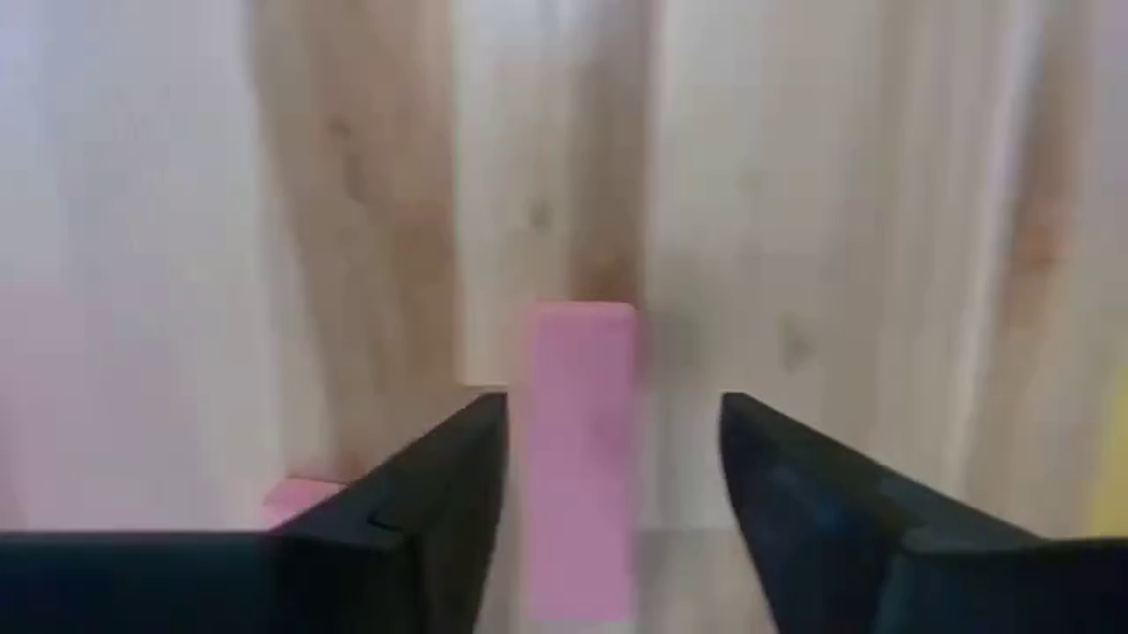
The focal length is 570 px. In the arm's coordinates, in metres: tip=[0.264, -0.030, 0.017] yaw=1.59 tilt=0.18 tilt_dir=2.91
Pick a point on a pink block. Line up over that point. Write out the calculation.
Pink block: pixel (582, 390)
Going straight down, the gripper lands at: (607, 387)
Gap right in the picture ~ -0.005 m
Gap up in the picture ~ -0.001 m
Picture right, in the arm's axes = (cos(yaw), sin(yaw)) = (cos(1.59), sin(1.59)) = (-0.019, 1.000)
Picture up, in the arm's axes = (-sin(yaw), cos(yaw)) = (-1.000, -0.019)
Move = gap right * picture right + gap up * picture up = -0.005 * (-0.019, 1.000) + (-0.001) * (-1.000, -0.019) = (0.001, -0.005) m
Goal = tip + move = (0.264, -0.030) + (0.001, -0.005) = (0.265, -0.035) m
Distance to move = sqrt(0.001**2 + (-0.005)**2) = 0.005 m
Lined up already (within 0.02 m)? 0.005 < 0.02, so yes
